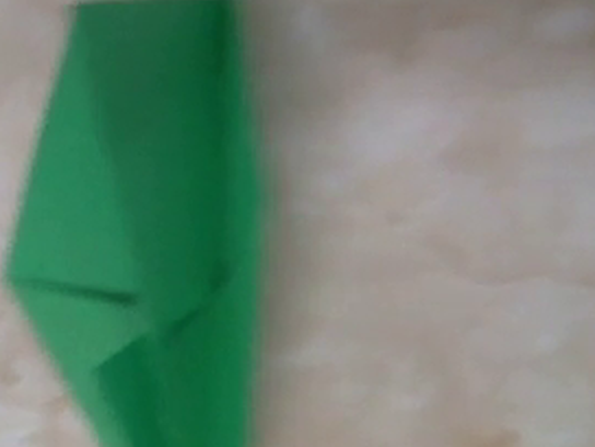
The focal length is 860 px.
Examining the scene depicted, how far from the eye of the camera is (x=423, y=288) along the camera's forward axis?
264 millimetres

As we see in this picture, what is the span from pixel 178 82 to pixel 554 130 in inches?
4.55

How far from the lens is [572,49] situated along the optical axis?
0.271 meters

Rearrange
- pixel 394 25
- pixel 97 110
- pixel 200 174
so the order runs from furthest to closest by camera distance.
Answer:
pixel 394 25
pixel 200 174
pixel 97 110

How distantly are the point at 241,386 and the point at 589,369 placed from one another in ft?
0.329

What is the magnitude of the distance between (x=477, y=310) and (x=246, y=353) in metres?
0.070

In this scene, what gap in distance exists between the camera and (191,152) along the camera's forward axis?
0.846 ft

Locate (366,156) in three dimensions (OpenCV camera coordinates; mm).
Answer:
(21, -21, 273)

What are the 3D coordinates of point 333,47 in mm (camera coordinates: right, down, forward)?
(12, -58, 281)

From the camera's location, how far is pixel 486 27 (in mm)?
276

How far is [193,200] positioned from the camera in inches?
10.07

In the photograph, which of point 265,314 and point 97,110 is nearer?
point 97,110

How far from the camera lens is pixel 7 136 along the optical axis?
0.949 feet

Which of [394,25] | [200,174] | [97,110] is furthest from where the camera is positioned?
[394,25]

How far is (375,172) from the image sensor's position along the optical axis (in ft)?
0.892

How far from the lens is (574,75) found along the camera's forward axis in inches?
10.62

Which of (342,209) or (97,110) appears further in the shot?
(342,209)

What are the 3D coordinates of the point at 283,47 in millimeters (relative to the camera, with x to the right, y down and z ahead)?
(-5, -58, 283)

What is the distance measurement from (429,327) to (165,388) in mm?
80

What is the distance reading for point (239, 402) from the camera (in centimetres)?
25.2

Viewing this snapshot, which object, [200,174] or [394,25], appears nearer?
[200,174]

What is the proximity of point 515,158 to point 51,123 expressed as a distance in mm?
150

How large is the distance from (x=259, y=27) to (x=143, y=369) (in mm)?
118
